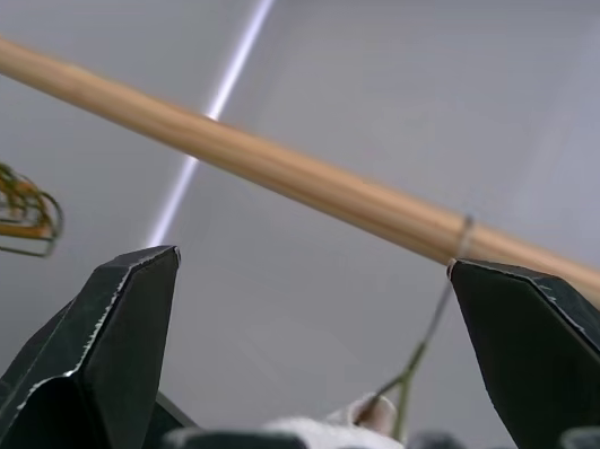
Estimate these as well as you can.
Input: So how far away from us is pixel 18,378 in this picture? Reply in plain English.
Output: I'd say 57 mm.
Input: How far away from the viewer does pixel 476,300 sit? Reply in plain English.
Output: Maybe 95 mm.
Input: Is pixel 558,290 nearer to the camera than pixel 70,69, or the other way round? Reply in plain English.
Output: Pixel 558,290 is in front.
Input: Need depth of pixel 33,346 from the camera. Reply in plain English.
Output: 61 mm or so.
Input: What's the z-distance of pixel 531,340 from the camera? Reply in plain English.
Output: It's about 75 mm away.
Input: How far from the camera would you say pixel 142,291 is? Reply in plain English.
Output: It's 78 mm away.
